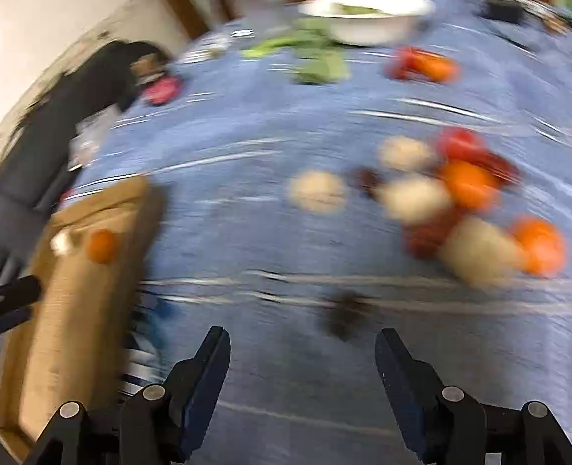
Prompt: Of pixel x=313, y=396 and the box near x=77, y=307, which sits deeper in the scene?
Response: box near x=77, y=307

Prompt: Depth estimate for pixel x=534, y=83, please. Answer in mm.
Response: 186

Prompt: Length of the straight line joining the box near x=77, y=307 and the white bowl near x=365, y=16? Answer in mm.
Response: 433

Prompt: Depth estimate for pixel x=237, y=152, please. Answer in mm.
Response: 291

